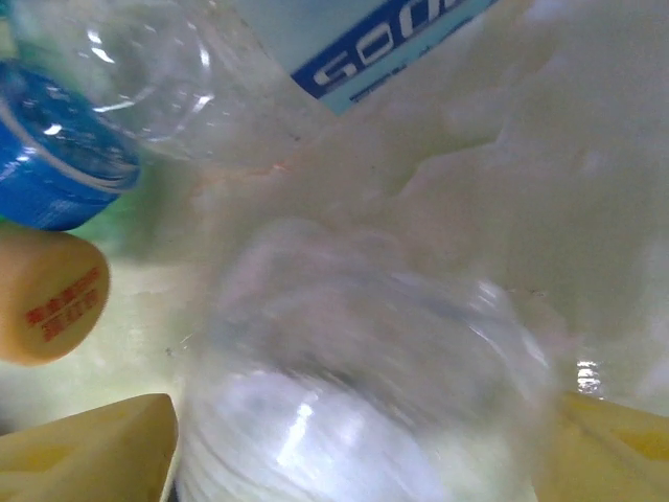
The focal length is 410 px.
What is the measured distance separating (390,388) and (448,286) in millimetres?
32

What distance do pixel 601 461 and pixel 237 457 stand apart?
0.091 m

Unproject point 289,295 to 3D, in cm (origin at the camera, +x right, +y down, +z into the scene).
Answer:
(-1.3, 1.2, 11.0)

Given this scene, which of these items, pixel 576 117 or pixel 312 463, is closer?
pixel 576 117

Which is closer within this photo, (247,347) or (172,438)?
(172,438)

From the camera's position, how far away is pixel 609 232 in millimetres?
93

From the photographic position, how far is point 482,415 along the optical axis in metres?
0.105

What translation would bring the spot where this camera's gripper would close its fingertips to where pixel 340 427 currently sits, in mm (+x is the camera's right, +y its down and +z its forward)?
(-1, 11, 17)

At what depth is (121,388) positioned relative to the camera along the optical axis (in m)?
0.127

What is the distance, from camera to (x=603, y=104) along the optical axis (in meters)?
0.089

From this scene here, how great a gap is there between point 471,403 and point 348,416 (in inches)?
1.29

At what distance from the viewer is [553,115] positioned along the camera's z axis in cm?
9.2

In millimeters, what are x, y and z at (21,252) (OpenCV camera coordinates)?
(-66, 0, 84)

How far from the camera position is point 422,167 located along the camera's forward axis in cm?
9.9

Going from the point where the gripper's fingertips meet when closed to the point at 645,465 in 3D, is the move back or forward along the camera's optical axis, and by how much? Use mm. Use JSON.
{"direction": "back", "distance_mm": 35}

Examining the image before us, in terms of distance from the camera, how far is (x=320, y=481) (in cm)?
11.1

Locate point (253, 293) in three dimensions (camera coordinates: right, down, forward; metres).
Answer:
(-0.023, 0.011, 0.112)

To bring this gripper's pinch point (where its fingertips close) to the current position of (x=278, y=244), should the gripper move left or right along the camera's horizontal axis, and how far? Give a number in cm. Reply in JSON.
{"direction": "left", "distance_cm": 1.7}

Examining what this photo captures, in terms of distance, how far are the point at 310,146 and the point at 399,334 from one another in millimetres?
53

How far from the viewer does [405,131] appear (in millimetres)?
98

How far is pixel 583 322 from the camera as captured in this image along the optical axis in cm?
9.7

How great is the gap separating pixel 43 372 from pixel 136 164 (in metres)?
0.084

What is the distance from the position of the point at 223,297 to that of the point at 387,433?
0.058 meters

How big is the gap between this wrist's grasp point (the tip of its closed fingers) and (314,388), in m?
0.020

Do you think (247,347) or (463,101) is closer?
(463,101)
